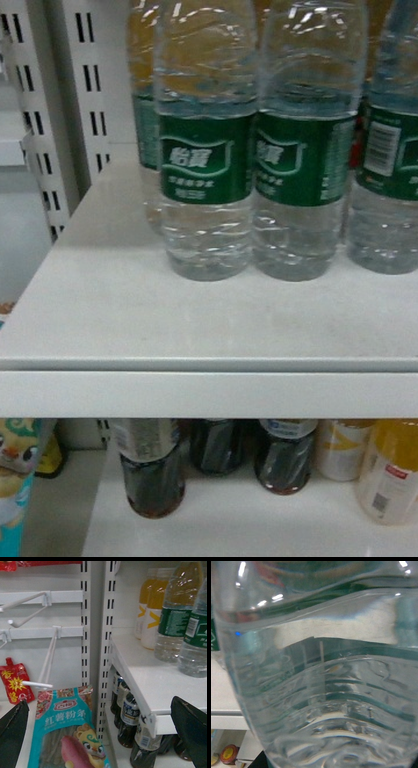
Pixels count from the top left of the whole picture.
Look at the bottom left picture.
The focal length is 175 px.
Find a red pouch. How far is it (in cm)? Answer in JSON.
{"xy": [14, 684], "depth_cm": 59.6}
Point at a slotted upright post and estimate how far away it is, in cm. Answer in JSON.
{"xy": [105, 647], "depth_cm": 58.5}
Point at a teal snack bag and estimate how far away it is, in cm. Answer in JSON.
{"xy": [66, 734], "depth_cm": 46.0}
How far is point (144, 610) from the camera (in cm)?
45.2
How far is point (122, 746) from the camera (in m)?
0.540
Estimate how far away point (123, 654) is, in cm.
42.6
